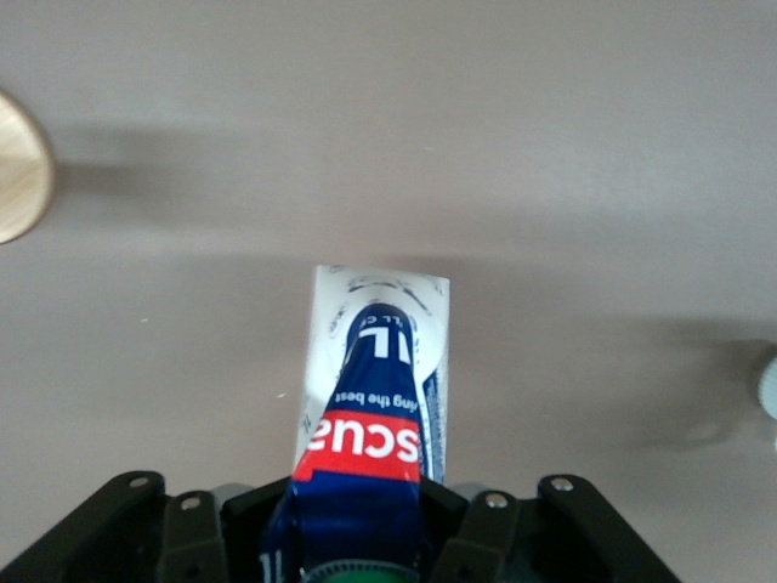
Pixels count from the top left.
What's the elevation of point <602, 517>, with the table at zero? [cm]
31.8
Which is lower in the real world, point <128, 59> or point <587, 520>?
point <128, 59>
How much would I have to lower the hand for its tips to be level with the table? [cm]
25.0
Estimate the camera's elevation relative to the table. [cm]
39.8
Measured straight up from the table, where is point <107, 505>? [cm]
30.9
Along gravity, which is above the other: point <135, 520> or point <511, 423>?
point <135, 520>
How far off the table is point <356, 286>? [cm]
19.2
